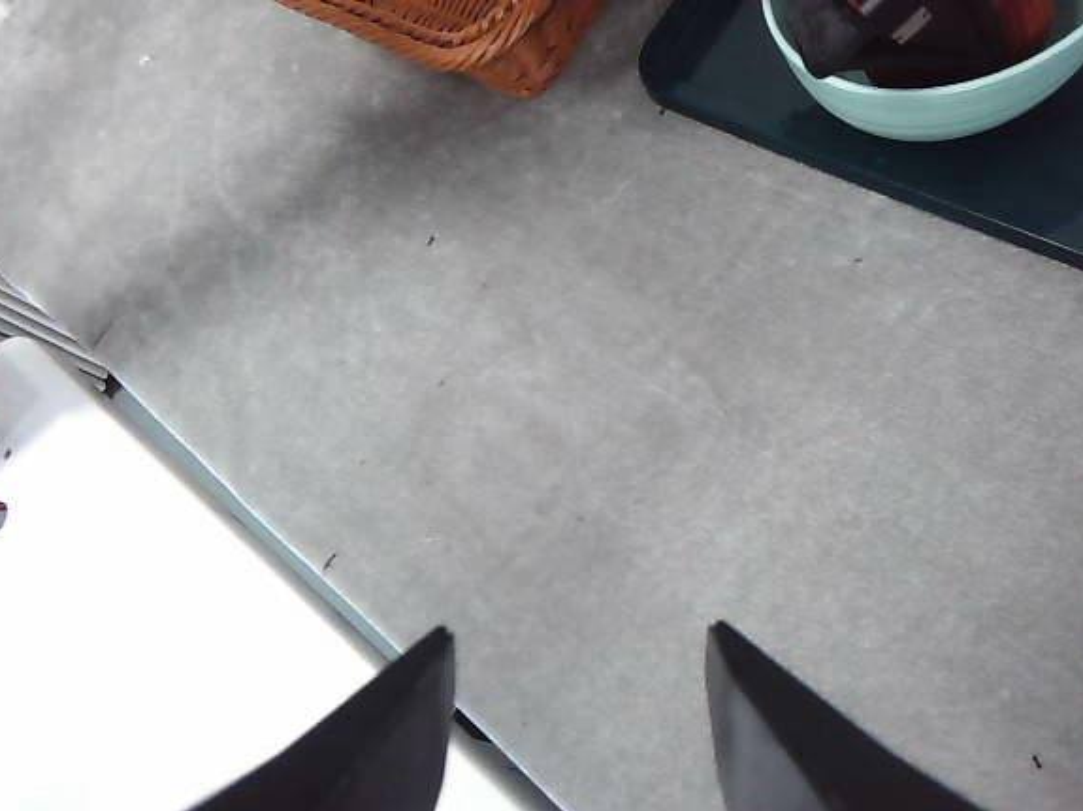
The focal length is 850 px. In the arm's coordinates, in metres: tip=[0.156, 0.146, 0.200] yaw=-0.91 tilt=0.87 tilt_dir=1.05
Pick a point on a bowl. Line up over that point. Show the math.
Bowl: at (938, 104)
Where the gripper would land: (806, 748)
Gap right in the picture: about 0.071 m
Gap up in the picture: about 0.188 m
Picture right, in the arm's axes = (cos(yaw), sin(yaw)) = (cos(-0.91), sin(-0.91)) = (0.614, -0.790)
Picture up, in the arm's axes = (-sin(yaw), cos(yaw)) = (0.790, 0.614)
Move = gap right * picture right + gap up * picture up = 0.071 * (0.614, -0.790) + 0.188 * (0.790, 0.614) = (0.192, 0.059) m
Target = tip + move = (0.156, 0.146) + (0.192, 0.059) = (0.348, 0.205) m
Length of the move = sqrt(0.192^2 + 0.059^2) = 0.201 m
Lined up before moving (within 0.02 m)? 0.201 >= 0.02, so no
